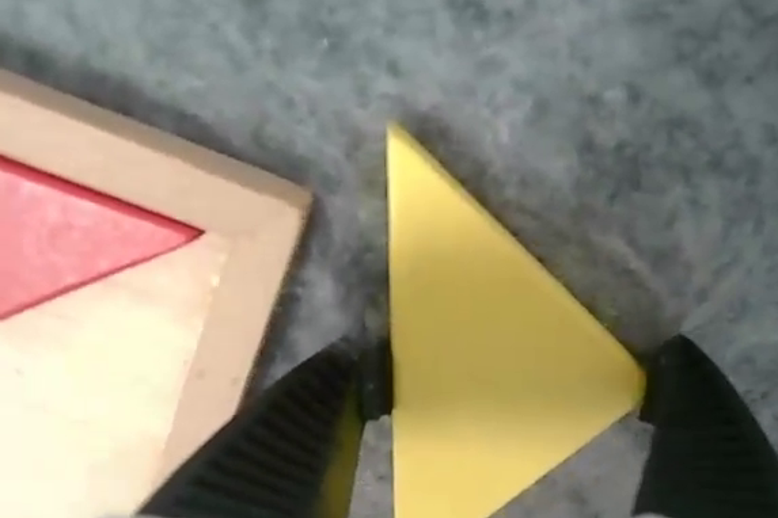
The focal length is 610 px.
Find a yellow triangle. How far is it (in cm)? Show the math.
Pixel: (511, 376)
Edge pixels: (392, 346), (616, 342)
Size in the image = √((616 − 392)² + (346 − 342)²) = 224 px
Real size ≈ 4.0 cm
Depth = focal length × real size ÷ size in the image = 610 × 4.0 ÷ 224 = 10.9 cm
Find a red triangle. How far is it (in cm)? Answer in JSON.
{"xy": [68, 235], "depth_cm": 9.5}
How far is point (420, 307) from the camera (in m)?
0.105
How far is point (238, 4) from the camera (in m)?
0.093
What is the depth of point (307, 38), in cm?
9.4
